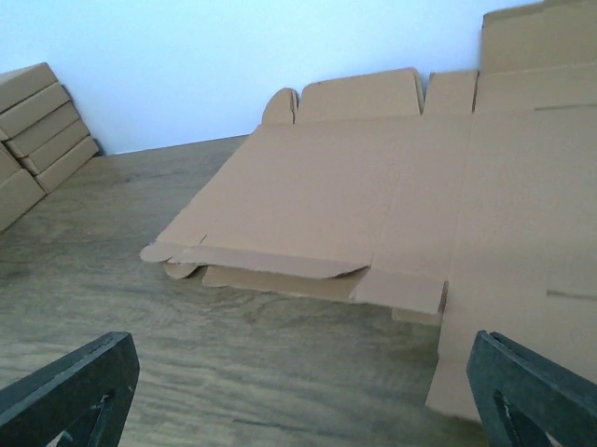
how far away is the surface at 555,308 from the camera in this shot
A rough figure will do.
9 in
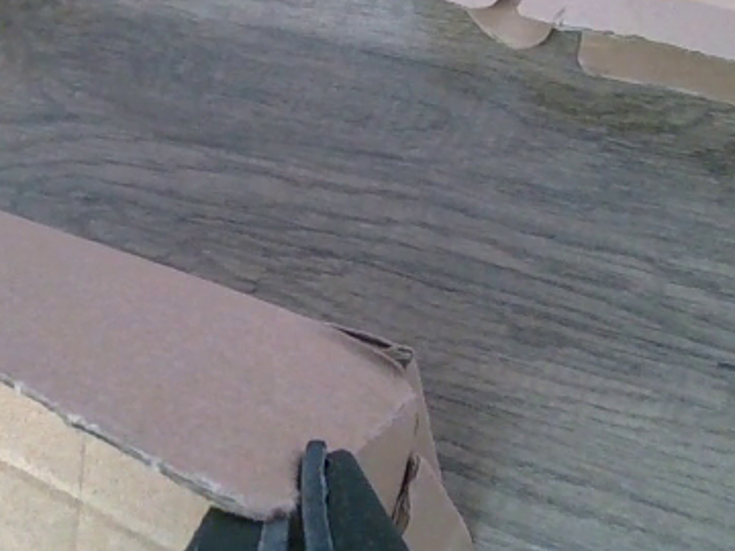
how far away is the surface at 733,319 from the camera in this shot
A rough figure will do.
12 in
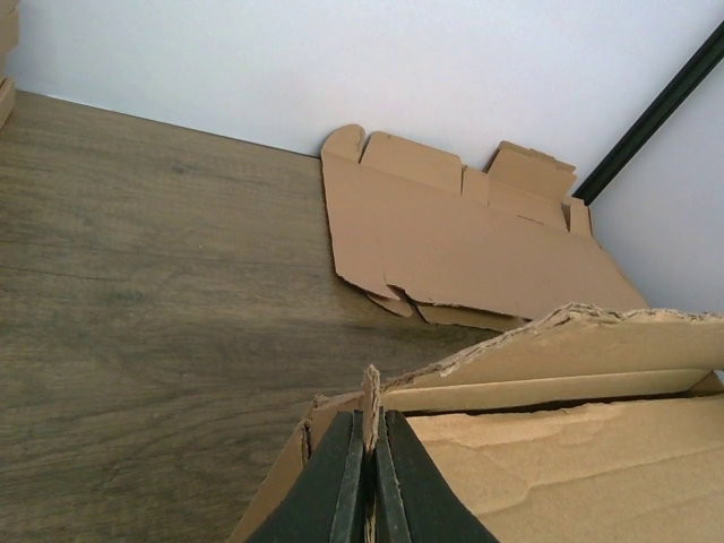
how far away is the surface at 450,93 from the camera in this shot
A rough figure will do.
26 in
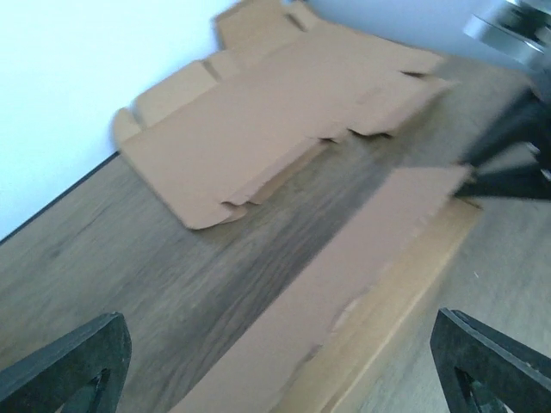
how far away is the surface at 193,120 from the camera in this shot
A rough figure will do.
25 in
